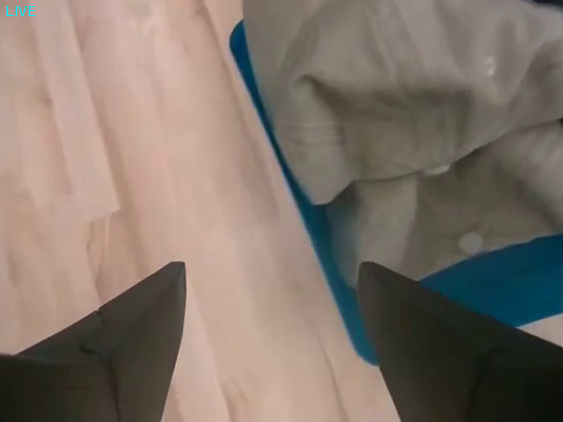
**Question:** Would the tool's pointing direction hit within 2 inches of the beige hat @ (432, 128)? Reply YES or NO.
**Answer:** NO

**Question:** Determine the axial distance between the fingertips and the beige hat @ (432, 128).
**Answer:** 4.8 inches

